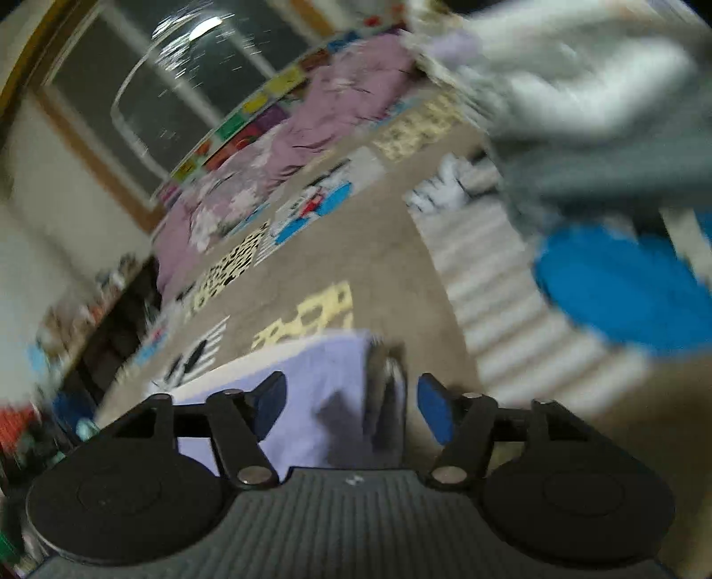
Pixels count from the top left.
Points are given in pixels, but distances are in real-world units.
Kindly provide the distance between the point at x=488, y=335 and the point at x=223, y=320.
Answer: about 0.432 metres
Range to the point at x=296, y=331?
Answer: about 0.334 metres
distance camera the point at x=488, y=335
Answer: about 0.180 metres
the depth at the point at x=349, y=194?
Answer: about 0.544 metres
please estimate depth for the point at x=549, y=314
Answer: about 0.160 metres
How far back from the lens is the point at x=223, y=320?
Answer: about 0.504 metres
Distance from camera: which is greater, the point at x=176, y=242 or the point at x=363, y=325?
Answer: the point at x=176, y=242
